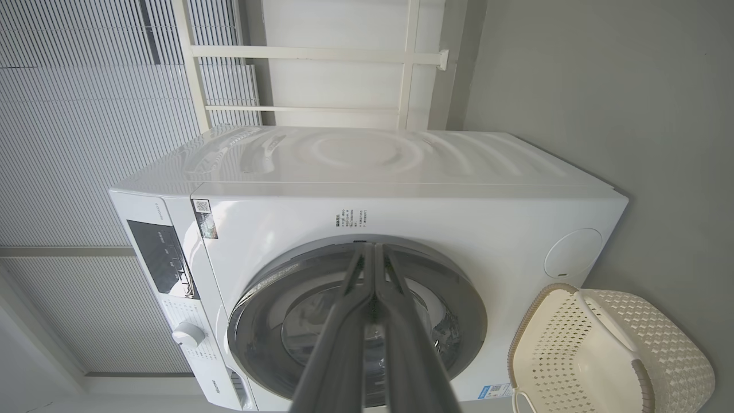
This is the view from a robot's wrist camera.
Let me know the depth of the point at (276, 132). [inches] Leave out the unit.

27.7

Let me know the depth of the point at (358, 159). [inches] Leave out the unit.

21.6

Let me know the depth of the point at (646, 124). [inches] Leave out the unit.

16.9

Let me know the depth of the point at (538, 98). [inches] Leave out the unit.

27.2

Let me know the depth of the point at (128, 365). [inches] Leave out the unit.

84.4

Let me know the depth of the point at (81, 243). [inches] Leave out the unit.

63.4

